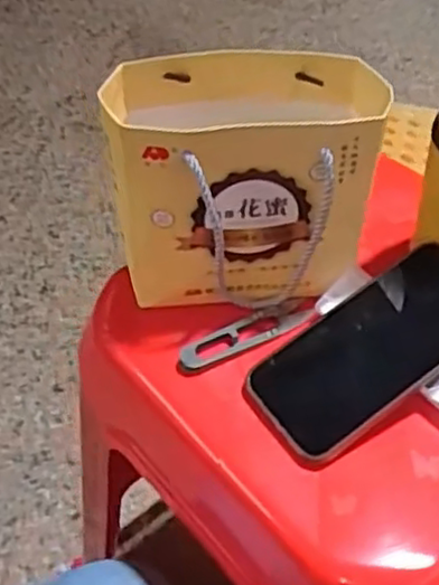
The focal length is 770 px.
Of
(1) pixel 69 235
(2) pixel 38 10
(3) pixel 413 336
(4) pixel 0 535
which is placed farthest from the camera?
(2) pixel 38 10

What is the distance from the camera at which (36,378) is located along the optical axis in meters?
1.064

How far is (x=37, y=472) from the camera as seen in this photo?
970 millimetres

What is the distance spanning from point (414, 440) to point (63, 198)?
0.959m

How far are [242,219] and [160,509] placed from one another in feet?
1.896

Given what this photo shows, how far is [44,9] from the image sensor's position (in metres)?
1.621

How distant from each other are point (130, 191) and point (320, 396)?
25.2 centimetres

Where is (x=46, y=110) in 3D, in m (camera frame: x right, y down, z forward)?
(-0.323, -0.344, 1.446)

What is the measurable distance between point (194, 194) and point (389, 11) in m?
1.409

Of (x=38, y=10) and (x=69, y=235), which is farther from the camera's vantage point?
(x=38, y=10)

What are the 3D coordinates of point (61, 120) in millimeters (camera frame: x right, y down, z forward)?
(-292, -321, 1426)

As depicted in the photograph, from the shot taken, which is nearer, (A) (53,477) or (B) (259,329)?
(B) (259,329)

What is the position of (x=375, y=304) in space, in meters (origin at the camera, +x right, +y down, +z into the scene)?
(0.121, 0.009, 0.584)

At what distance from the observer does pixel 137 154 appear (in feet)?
1.411

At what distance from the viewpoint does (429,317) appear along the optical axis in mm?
582

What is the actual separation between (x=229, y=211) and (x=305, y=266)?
0.070 m

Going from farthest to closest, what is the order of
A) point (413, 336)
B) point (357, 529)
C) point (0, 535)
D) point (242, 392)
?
point (0, 535)
point (413, 336)
point (242, 392)
point (357, 529)

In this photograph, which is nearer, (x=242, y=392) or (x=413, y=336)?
(x=242, y=392)

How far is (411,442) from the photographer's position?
0.452 m

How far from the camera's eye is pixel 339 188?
18.08 inches

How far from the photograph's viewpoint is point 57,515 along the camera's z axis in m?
0.937

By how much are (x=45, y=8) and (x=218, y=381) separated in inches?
53.51

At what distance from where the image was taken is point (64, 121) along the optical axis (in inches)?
55.94
